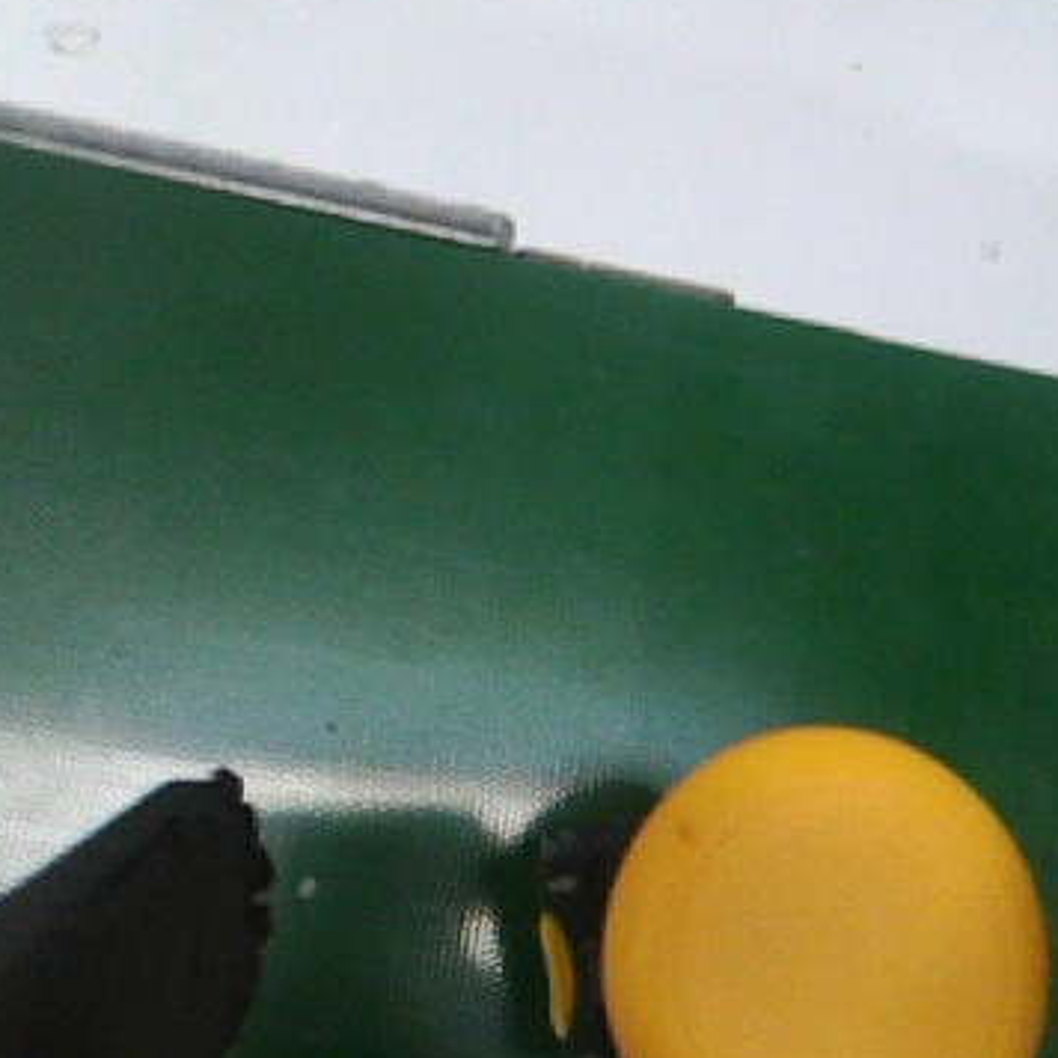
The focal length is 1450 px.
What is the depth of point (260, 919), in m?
0.119
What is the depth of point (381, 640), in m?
0.194
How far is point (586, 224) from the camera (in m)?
0.283
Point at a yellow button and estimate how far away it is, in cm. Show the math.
Pixel: (824, 937)
Opposite edges: (604, 968), (1047, 968)
Span in the image = 1047 − 604 = 443 px
Real span ≈ 3.9 cm
Depth = focal length × real span ÷ span in the image = 1450 × 3.9 ÷ 443 = 12.8 cm
